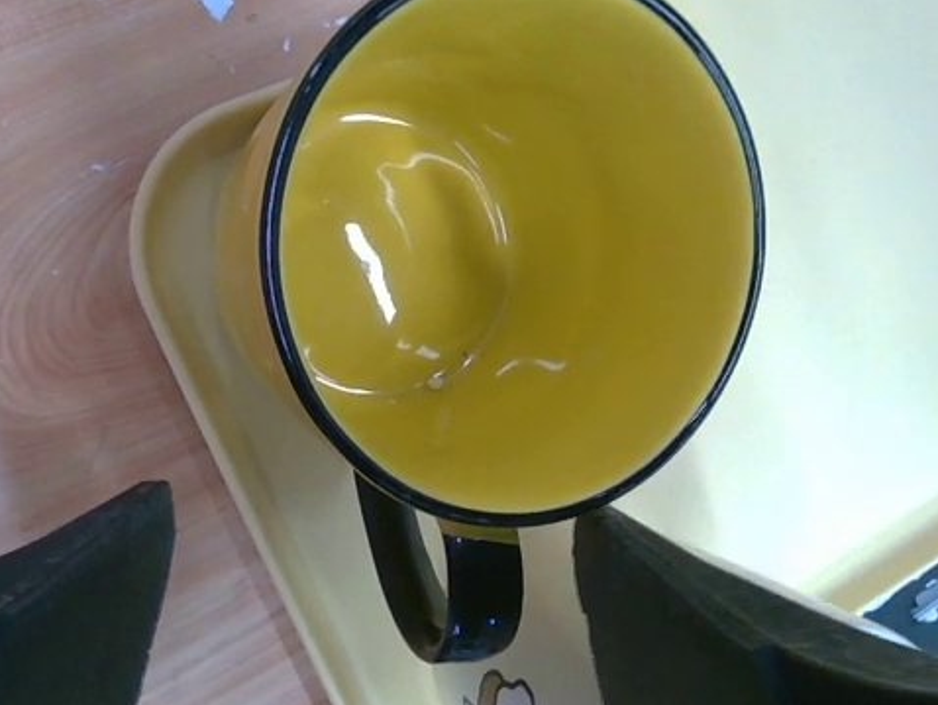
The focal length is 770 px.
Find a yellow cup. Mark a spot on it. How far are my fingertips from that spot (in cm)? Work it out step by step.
Where the fingertips would meet: pixel (369, 509), depth ≈ 14.9 cm
Yellow cup: pixel (489, 220), depth ≈ 19.2 cm
Ahead = object depth − fingertip depth = 19.2 − 14.9 = 4.3 cm
Right of the fingertips ≈ 3.0 cm
Down from the fingertips ≈ -6.7 cm
Straight-line distance = √(ahead² + right² + down²) = √(4.3² + 3.0² + (-6.7)²) = 8.5 cm
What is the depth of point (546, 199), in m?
0.175
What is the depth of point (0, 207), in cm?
17.1
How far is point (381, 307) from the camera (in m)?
0.193
